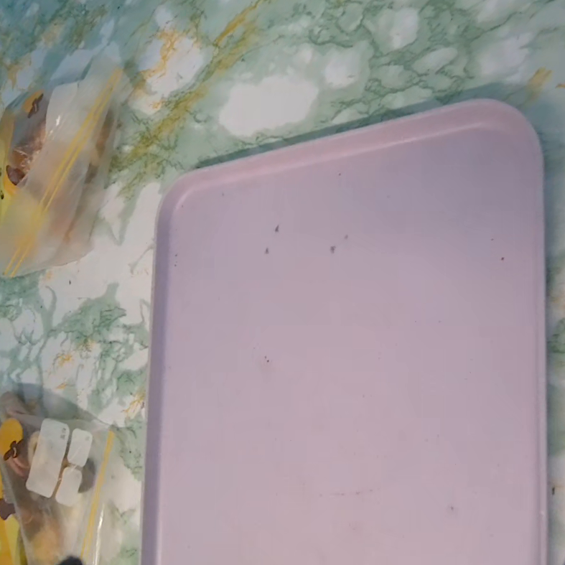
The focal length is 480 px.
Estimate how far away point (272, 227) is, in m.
0.31
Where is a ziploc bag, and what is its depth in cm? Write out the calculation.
Pixel: (51, 151)
Edges: (26, 273), (66, 83)
Size in the image = √((66 − 26)² + (273 − 83)²) = 194 px
True size ≈ 16.8 cm
Distance from the camera = focal length × true size ÷ size in the image = 480 × 16.8 ÷ 194 = 41.6 cm
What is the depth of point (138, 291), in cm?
37.8
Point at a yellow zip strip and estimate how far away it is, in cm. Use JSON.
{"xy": [104, 97], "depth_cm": 40.2}
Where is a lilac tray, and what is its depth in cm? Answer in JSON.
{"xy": [343, 561], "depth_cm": 26.3}
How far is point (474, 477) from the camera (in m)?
0.23
